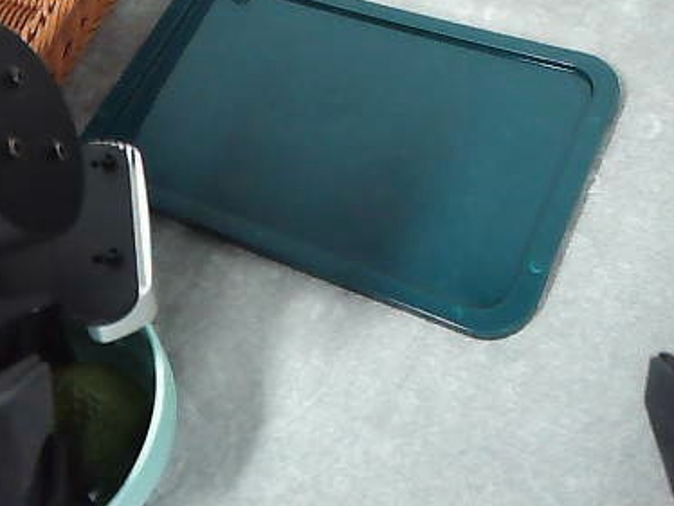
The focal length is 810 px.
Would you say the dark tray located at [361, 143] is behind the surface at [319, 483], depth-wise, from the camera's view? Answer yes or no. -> yes
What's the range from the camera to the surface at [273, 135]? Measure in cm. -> 43.9cm
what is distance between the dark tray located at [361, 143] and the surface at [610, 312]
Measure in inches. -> 5.9in
